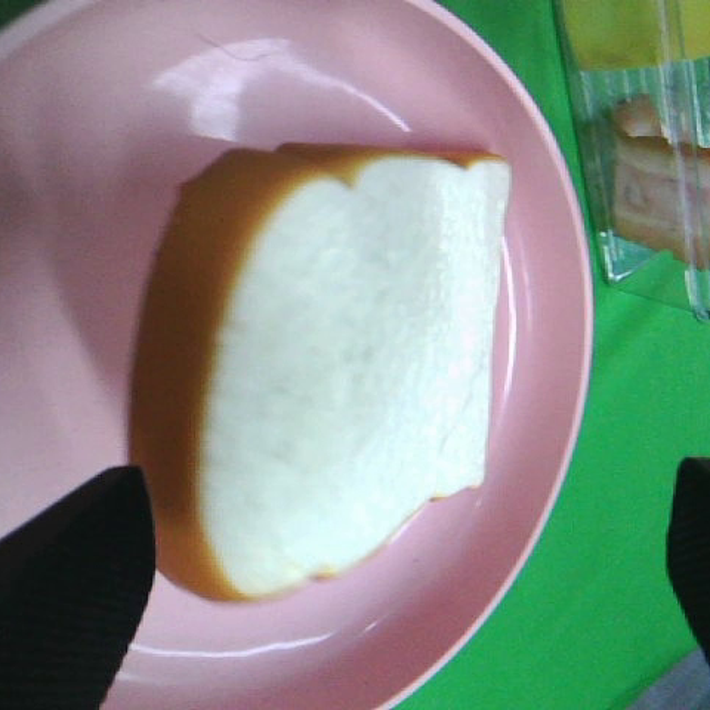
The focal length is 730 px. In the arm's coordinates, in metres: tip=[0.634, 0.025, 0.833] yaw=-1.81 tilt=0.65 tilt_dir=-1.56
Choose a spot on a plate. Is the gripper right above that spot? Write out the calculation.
Plate: pixel (79, 117)
Spot straight below the gripper: (191, 376)
Gap right in the picture ~ -0.025 m
Gap up in the picture ~ 0.064 m
Picture right, in the arm's axes = (cos(yaw), sin(yaw)) = (cos(-1.81), sin(-1.81)) = (-0.237, -0.972)
Picture up, in the arm's axes = (-sin(yaw), cos(yaw)) = (0.972, -0.237)
Move = gap right * picture right + gap up * picture up = -0.025 * (-0.237, -0.972) + 0.064 * (0.972, -0.237) = (0.068, 0.009) m
Target = tip + move = (0.634, 0.025) + (0.068, 0.009) = (0.702, 0.034) m
Distance to move = sqrt(0.068**2 + 0.009**2) = 0.069 m
Lined up (within 0.02 m)? 0.069 >= 0.02, so no
